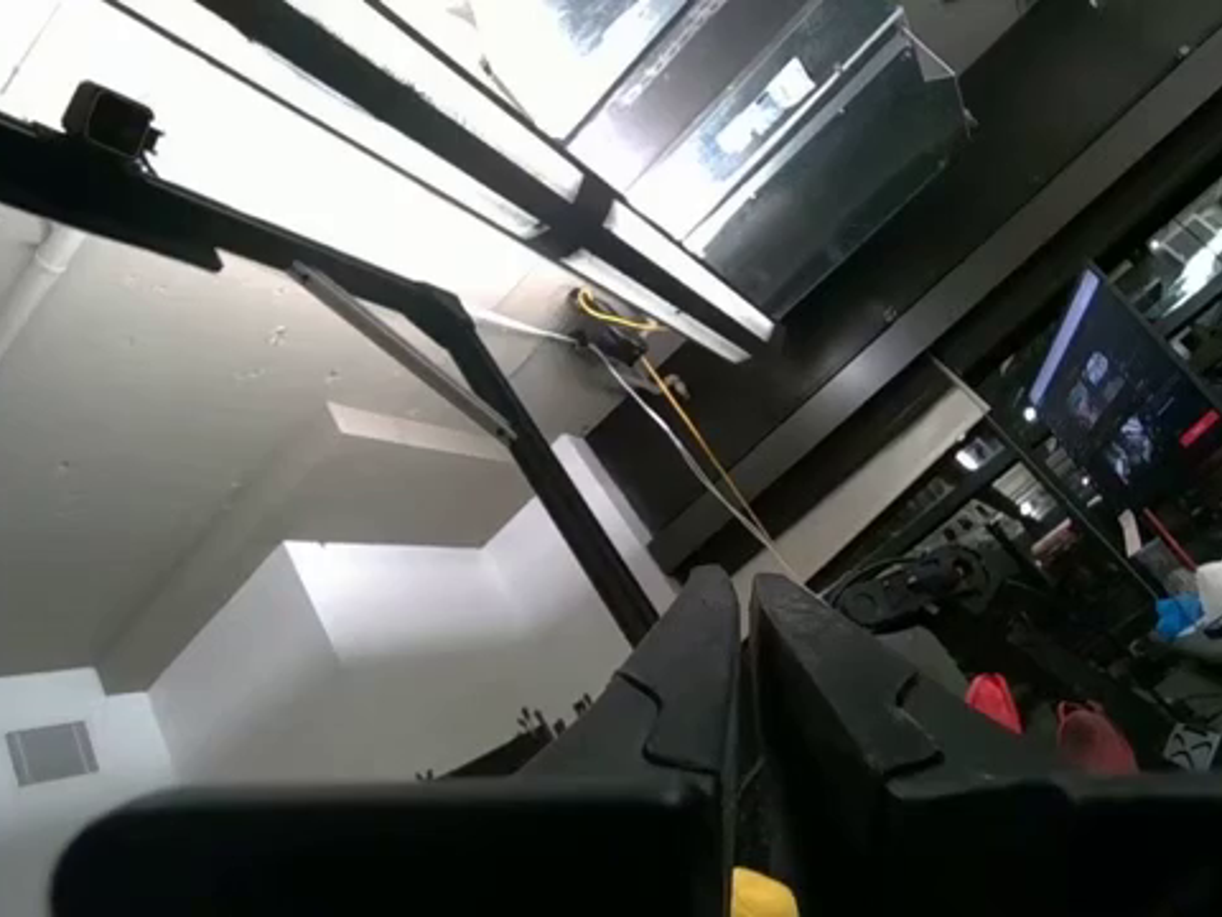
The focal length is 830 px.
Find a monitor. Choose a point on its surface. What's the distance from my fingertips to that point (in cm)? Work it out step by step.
Where the fingertips would meet: at (757, 601), depth ≈ 10.9 cm
Monitor: at (1131, 416), depth ≈ 131.8 cm
Ahead = object depth − fingertip depth = 131.8 − 10.9 = 120.9 cm
Right of the fingertips ≈ 71.8 cm
Down from the fingertips ≈ -8.9 cm
Distance = √(ahead² + right² + down²) = √(120.9² + 71.8² + (-8.9)²) = 140.9 cm
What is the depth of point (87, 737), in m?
3.250
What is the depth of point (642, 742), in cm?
6.3
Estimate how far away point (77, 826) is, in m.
2.978
